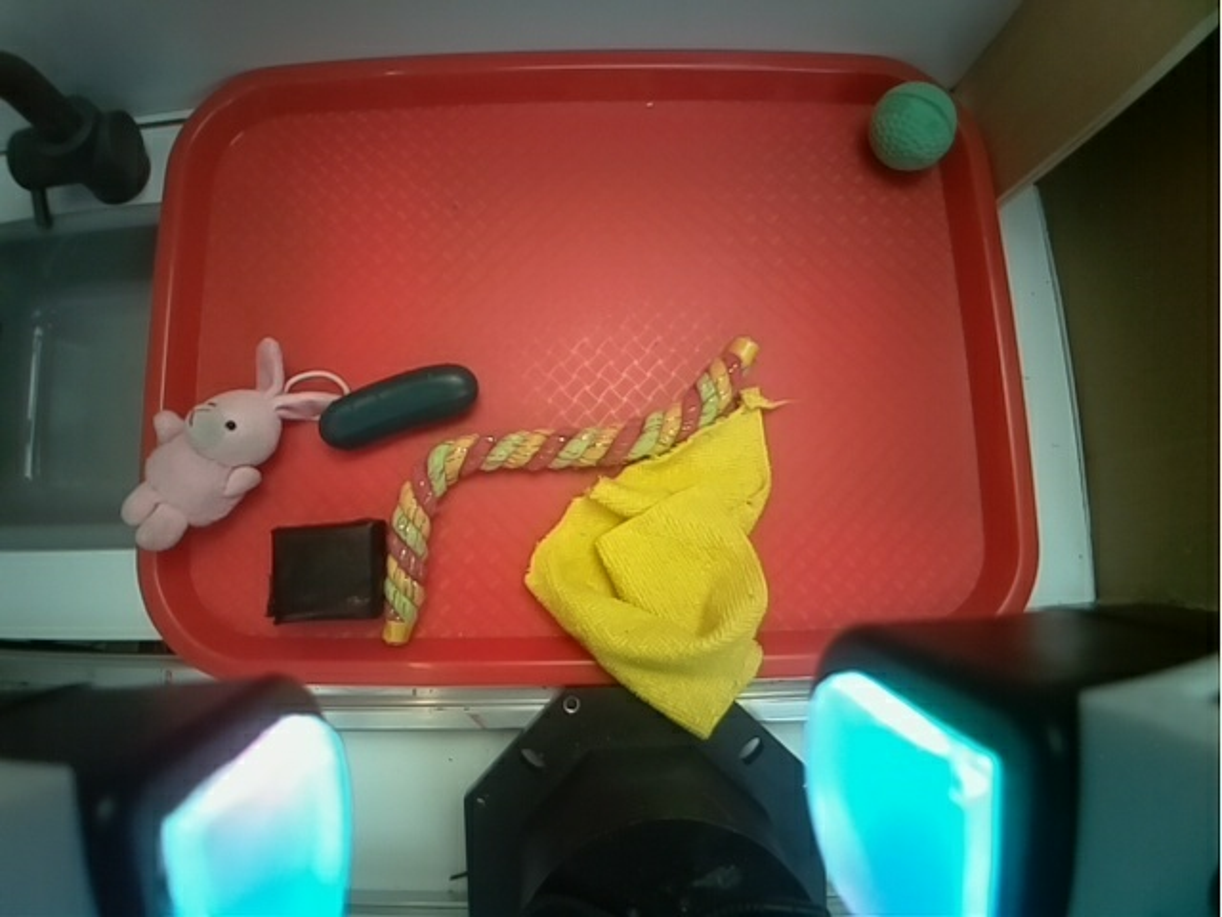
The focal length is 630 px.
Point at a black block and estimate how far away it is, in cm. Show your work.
Pixel: (327, 570)
Edge pixels: (272, 574), (384, 569)
Span in the image = sqrt((384 - 272)**2 + (574 - 569)**2) = 112 px
True span ~ 4.8 cm
Distance from the camera = focal length * true span / span in the image = 630 * 4.8 / 112 = 27.0 cm
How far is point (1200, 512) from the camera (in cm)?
23.6
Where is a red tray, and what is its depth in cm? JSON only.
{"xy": [573, 174], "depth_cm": 29.8}
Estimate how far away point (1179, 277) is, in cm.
23.4
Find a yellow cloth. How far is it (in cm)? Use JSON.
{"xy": [659, 574], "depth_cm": 25.9}
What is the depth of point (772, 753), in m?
0.257
